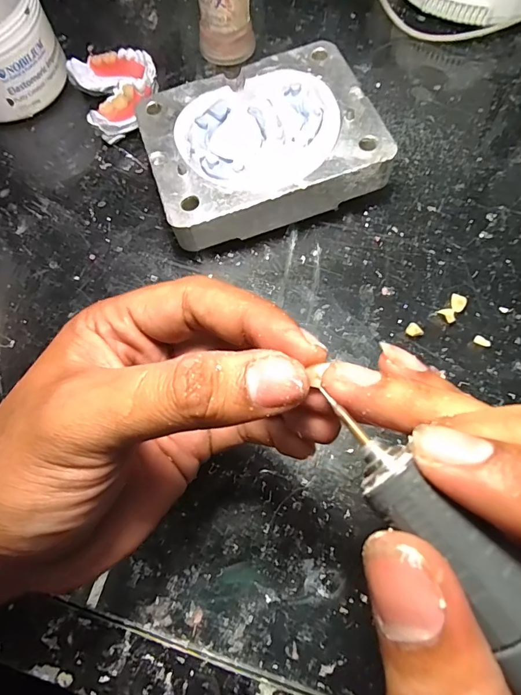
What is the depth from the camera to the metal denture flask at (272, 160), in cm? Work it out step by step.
Edges: (155, 182), (377, 111)
Actual size across the view ≈ 15.0 cm
Apparent size = sqrt((377 - 155)^2 + (182 - 111)^2) = 233 px
Focal length ≈ 410 px
Distance = focal length * actual size / apparent size = 410 * 15.0 / 233 = 26.4 cm
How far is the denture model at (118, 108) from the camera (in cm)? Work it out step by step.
Edges: (110, 51), (110, 144)
Actual size across the view ≈ 6.7 cm
Apparent size = 144 - 51 = 93 px
Distance = focal length * actual size / apparent size = 410 * 6.7 / 93 = 29.5 cm
